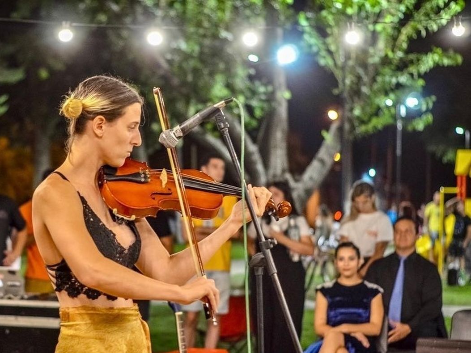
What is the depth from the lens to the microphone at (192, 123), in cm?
340.8
